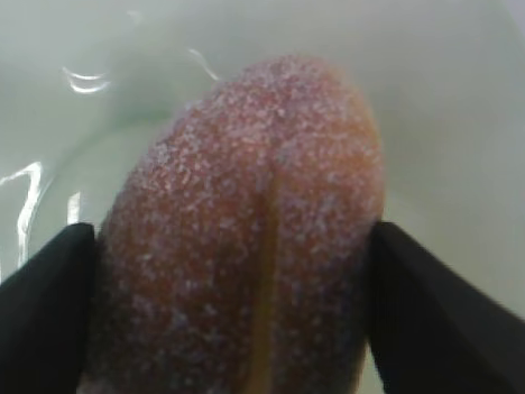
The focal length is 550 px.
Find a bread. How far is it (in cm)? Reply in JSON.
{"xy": [231, 286], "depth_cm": 9.6}
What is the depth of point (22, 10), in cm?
15.3
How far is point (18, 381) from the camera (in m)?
0.08
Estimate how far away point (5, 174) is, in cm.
17.1
